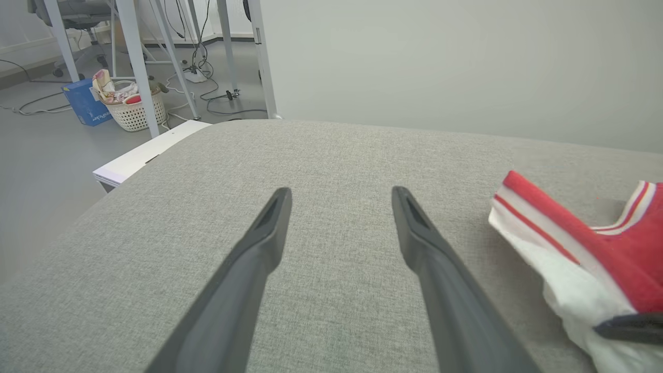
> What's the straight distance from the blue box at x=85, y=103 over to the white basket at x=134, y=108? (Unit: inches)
11.9 inches
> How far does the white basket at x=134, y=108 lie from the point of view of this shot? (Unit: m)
1.127 metres
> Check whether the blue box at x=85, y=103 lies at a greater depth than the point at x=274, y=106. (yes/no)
Yes
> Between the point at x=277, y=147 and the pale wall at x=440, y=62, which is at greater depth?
The pale wall at x=440, y=62
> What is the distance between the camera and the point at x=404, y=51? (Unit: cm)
52.0 centimetres
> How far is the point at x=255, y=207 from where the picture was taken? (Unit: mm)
242 millimetres
